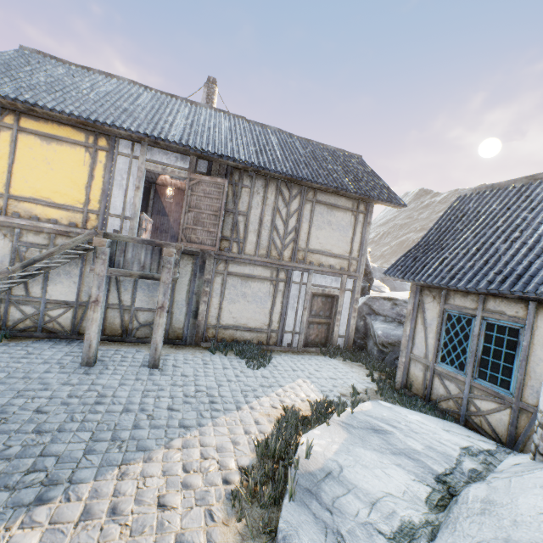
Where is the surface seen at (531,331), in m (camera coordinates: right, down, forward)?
(4.59, 1.06, 4.79)

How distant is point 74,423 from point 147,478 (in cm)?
170

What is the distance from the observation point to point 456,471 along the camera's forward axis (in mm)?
3705

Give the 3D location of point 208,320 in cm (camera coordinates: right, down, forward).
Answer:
(-203, 157, 873)

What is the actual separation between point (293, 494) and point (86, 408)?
3.73 meters

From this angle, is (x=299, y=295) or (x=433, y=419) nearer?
(x=433, y=419)

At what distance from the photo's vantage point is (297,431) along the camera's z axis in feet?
15.5

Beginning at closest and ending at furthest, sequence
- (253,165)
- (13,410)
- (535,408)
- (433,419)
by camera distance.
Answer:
(13,410)
(535,408)
(433,419)
(253,165)

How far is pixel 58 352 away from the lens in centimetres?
662

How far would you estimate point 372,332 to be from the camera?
1042 cm

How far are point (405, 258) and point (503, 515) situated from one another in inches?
248

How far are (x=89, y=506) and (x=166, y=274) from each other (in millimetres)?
4376

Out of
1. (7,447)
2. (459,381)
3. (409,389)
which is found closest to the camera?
(7,447)

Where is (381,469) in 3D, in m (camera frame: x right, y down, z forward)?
(1.44, 2.60, 3.56)

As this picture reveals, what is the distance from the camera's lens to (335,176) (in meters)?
9.94

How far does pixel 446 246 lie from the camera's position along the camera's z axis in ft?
23.2

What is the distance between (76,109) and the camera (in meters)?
6.96

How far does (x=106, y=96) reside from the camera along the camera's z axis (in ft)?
27.3

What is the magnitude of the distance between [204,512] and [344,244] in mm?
8651

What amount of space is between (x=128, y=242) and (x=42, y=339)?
3.93m

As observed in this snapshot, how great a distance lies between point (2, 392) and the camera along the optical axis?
4676 millimetres

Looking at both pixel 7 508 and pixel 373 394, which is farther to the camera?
pixel 373 394

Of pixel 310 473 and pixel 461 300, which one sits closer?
pixel 310 473
